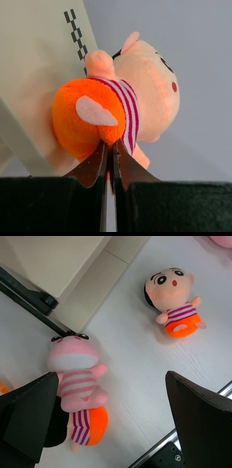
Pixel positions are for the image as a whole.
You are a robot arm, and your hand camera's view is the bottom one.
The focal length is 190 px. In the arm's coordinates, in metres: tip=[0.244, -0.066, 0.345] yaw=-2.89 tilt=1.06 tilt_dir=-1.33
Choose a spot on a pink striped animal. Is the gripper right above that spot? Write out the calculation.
Pink striped animal: pixel (76, 376)
Where the gripper would land: (112, 384)
Offset right in the image ≈ -0.074 m
Offset up in the image ≈ 0.016 m
Image right, in the arm's axes = (cos(yaw), sin(yaw)) = (cos(-2.89), sin(-2.89)) = (-0.969, -0.249)
Image up, in the arm's axes = (-sin(yaw), cos(yaw)) = (0.249, -0.969)
Move = offset right × image right + offset up × image up = -0.074 × (-0.969, -0.249) + 0.016 × (0.249, -0.969) = (0.076, 0.003) m
Goal = tip + move = (0.244, -0.066) + (0.076, 0.003) = (0.320, -0.063) m
Distance to move = √(0.076² + 0.003²) = 0.076 m
Lined up (within 0.02 m)? 0.076 ≥ 0.02, so no
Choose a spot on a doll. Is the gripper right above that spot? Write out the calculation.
Doll: pixel (90, 427)
Where the gripper would land: (112, 384)
Offset right in the image ≈ -0.046 m
Offset up in the image ≈ -0.087 m
Image right, in the arm's axes = (cos(yaw), sin(yaw)) = (cos(-2.89), sin(-2.89)) = (-0.969, -0.249)
Image up, in the arm's axes = (-sin(yaw), cos(yaw)) = (0.249, -0.969)
Move = offset right × image right + offset up × image up = -0.046 × (-0.969, -0.249) + (-0.087) × (0.249, -0.969) = (0.023, 0.096) m
Goal = tip + move = (0.244, -0.066) + (0.023, 0.096) = (0.267, 0.030) m
Distance to move = √(0.023² + 0.096²) = 0.099 m
Lined up (within 0.02 m)? 0.099 ≥ 0.02, so no
